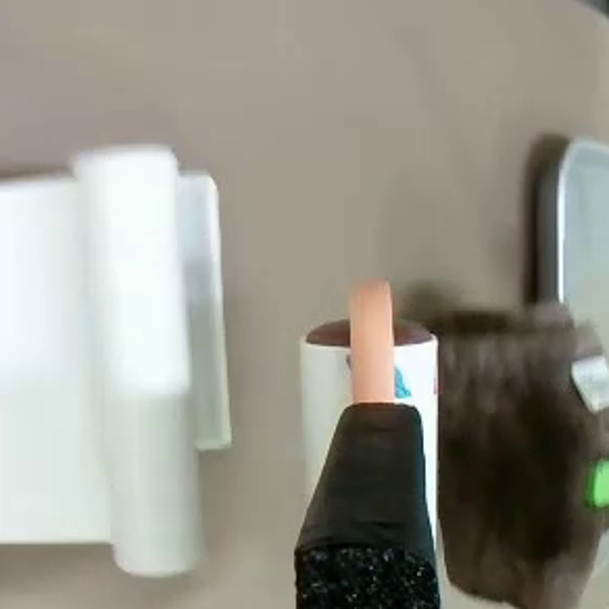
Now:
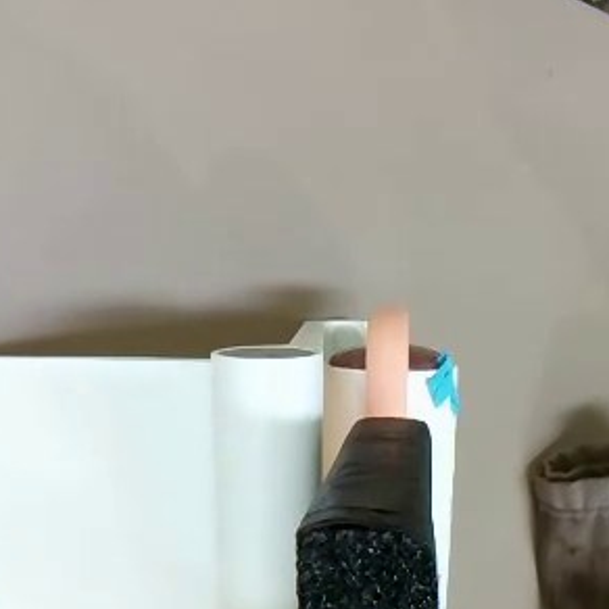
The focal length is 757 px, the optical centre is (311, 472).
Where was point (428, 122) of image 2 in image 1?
[253, 5]
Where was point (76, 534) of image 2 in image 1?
out of view
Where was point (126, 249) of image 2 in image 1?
out of view
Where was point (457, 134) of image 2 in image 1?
[280, 16]
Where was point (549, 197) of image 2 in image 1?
[369, 74]
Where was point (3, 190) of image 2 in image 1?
out of view
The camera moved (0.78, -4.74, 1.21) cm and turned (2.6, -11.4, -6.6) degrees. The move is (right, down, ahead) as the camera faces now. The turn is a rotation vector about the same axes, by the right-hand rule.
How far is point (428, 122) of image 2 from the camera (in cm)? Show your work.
In image 1: (253, 5)
Lens distortion: too large to triangulate
Depth ≈ 27.6 cm
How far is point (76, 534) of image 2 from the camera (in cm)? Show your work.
In image 1: out of view, so can't triangulate
Depth ≈ 20.3 cm
